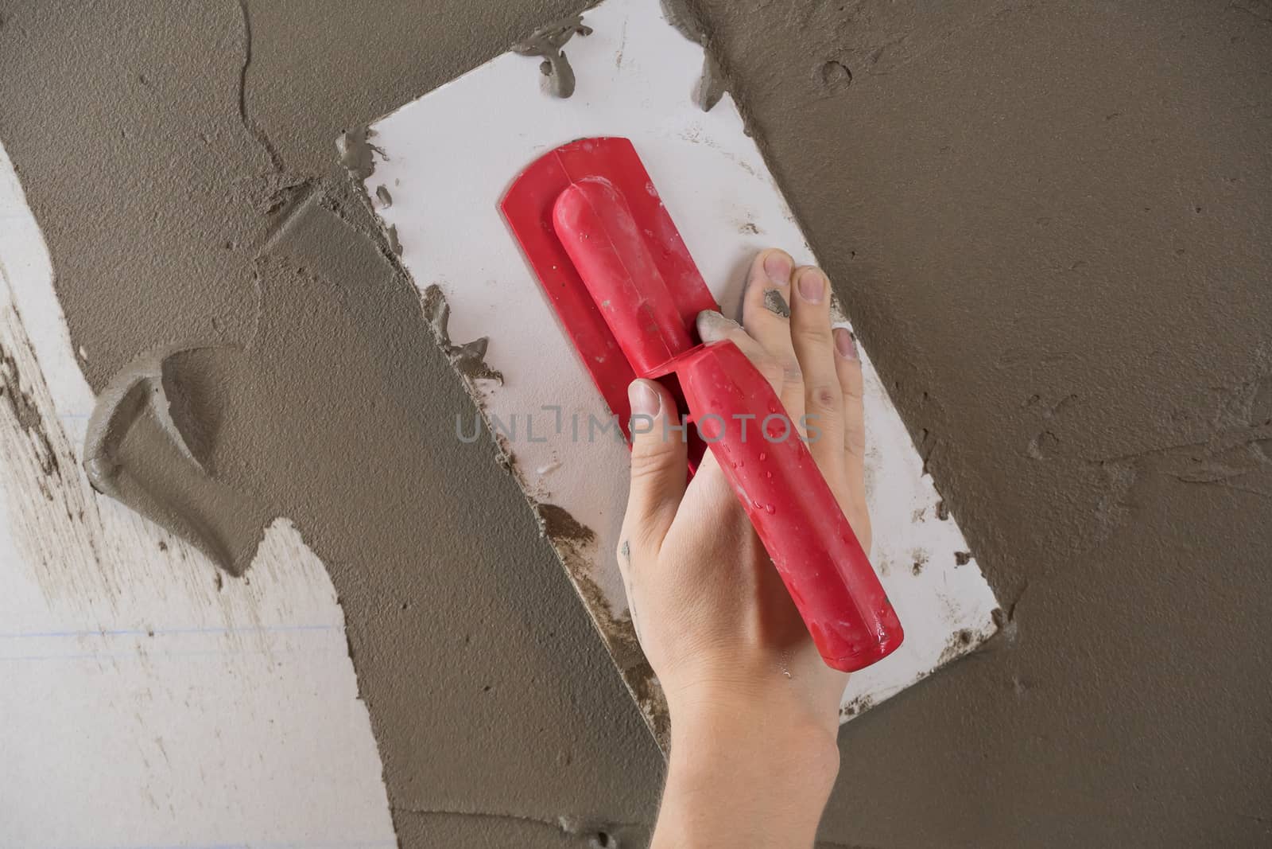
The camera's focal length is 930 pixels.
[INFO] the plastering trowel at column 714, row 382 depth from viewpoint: 30 centimeters
